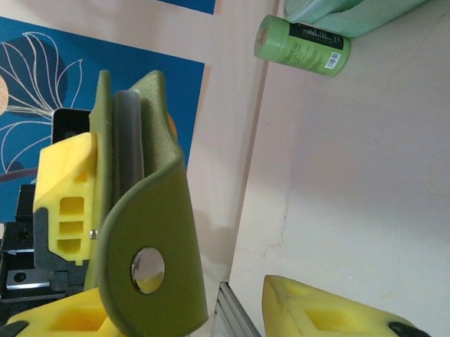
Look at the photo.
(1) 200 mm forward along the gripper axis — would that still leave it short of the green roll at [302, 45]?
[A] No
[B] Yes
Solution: [B] Yes
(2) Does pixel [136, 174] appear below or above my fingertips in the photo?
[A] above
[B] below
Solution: [A] above
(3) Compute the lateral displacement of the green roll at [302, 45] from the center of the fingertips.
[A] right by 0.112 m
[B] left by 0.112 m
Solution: [A] right by 0.112 m
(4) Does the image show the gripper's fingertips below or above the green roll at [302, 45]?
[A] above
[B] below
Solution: [B] below
